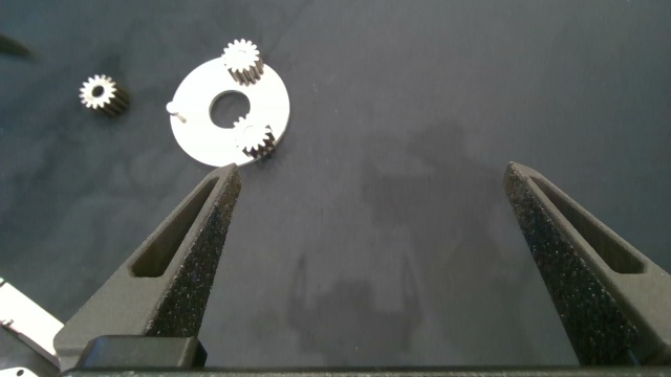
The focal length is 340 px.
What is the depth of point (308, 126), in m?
0.390
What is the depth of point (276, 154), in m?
0.384
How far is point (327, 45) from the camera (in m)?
0.414
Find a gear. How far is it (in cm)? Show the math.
Location: (243, 62)
Opposite edges: (228, 69), (259, 54)
Span in pixels = √((259 − 228)² + (69 − 54)²) = 34 px
Real span ≈ 3.8 cm
Depth = focal length × real span / span in pixels = 340 × 3.8 / 34 = 38.0 cm
